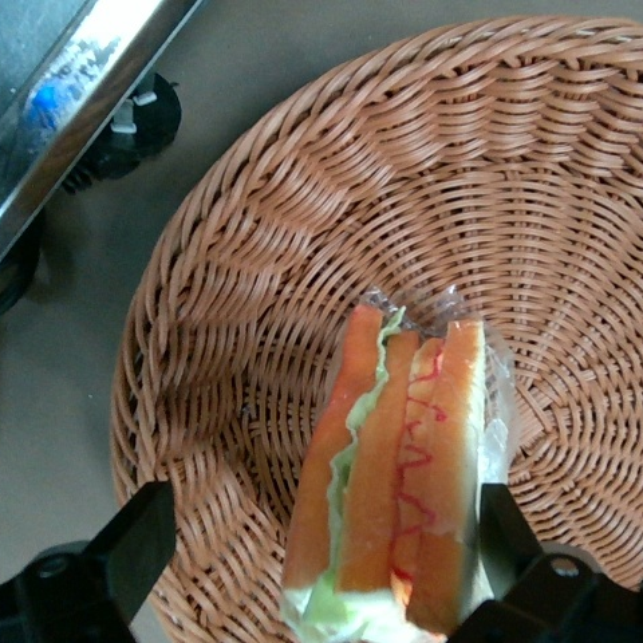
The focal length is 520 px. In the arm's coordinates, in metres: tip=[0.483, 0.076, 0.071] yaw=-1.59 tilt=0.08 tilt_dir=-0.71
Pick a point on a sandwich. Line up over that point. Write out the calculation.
Sandwich: at (398, 481)
Where the gripper would land: (330, 494)
Offset right in the image: about 0.018 m
Offset up in the image: about 0.016 m
Image right, in the arm's axes = (cos(yaw), sin(yaw)) = (cos(-1.59), sin(-1.59)) = (-0.019, -1.000)
Image up, in the arm's axes = (-sin(yaw), cos(yaw)) = (1.000, -0.019)
Move = offset right * image right + offset up * image up = 0.018 * (-0.019, -1.000) + 0.016 * (1.000, -0.019) = (0.016, -0.018) m
Target = tip + move = (0.483, 0.076) + (0.016, -0.018) = (0.499, 0.058) m
Distance to move = sqrt(0.016^2 + (-0.018)^2) = 0.024 m
Lined up before moving (within 0.02 m)? 0.024 >= 0.02, so no
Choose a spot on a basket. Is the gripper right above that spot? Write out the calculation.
Basket: at (632, 227)
Where the gripper would land: (330, 494)
Offset right in the image: about 0.126 m
Offset up in the image: about 0.086 m
Image right, in the arm's axes = (cos(yaw), sin(yaw)) = (cos(-1.59), sin(-1.59)) = (-0.019, -1.000)
Image up, in the arm's axes = (-sin(yaw), cos(yaw)) = (1.000, -0.019)
Move = offset right * image right + offset up * image up = 0.126 * (-0.019, -1.000) + 0.086 * (1.000, -0.019) = (0.084, -0.128) m
Target = tip + move = (0.483, 0.076) + (0.084, -0.128) = (0.567, -0.052) m
Distance to move = sqrt(0.084^2 + (-0.128)^2) = 0.153 m
Lined up (within 0.02 m)? 0.153 >= 0.02, so no
